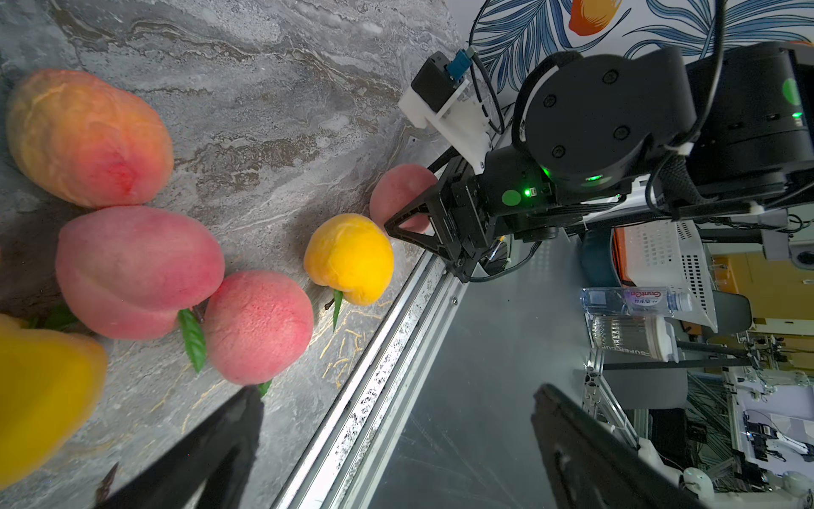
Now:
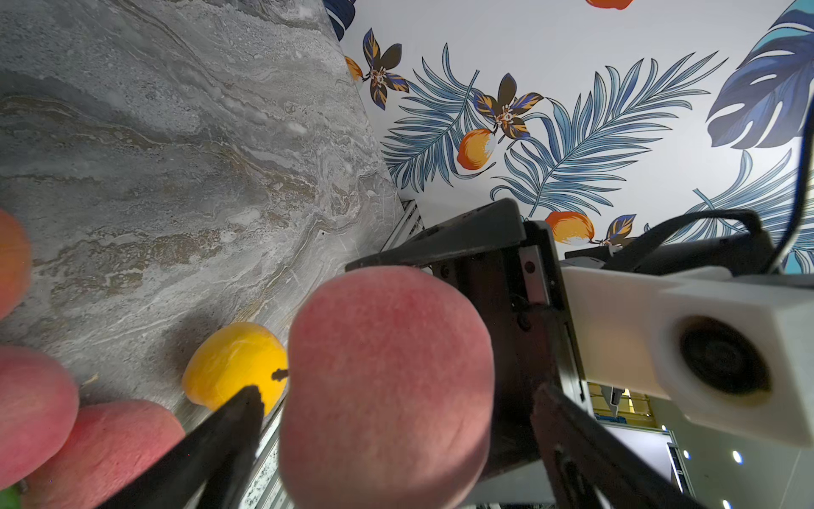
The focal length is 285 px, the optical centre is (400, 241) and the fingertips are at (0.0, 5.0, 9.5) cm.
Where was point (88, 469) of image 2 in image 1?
[238, 309]
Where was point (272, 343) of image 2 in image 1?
[374, 228]
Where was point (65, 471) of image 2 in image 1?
[224, 310]
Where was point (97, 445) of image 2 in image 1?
[242, 293]
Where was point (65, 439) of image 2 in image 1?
[218, 283]
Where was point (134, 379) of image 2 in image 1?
[268, 262]
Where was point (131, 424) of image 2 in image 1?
[265, 281]
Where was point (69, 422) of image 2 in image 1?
[218, 269]
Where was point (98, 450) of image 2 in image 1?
[243, 296]
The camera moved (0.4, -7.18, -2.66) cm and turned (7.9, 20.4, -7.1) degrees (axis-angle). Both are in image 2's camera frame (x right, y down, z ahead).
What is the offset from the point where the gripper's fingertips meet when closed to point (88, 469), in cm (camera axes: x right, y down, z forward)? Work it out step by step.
In image 1: (238, 309)
Lens distortion: small
Corrected for the turn = (238, 309) rotated by (-7.9, -20.4, 7.1) degrees = (30, 349)
Parallax in y = 349 − 469 = -120 px
Pixels from centre = 349 − 241 = 108 px
Depth = (focal length × move down − pixels from centre × move ahead) / parallax = (285 × (-7.18) − 108 × (-2.66)) / (-120) = (-2046.3 − (-287.28)) / (-120) = -1759.02 / (-120) = 14.7 cm
Right of the camera ≈ -16.1 cm
Down from the camera ≈ 11.1 cm
Offset = (right, down, depth) − fingertips = (-16.1, 11.1, 14.7) − (0.0, 5.0, 9.5) = (-16.1, 6.1, 5.2) cm
Between the fingers? no
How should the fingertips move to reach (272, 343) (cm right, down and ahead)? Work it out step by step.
In image 1: (374, 228)
Lens distortion: small, but non-square pixels can throw off triangulation
Depth ≈ 25.7 cm
Right of the camera ≈ -11.6 cm
Down from the camera ≈ 8.6 cm
Offset = (right, down, depth) − fingertips = (-11.6, 8.6, 25.7) − (0.0, 5.0, 9.5) = (-11.6, 3.6, 16.2) cm
Between the fingers? no
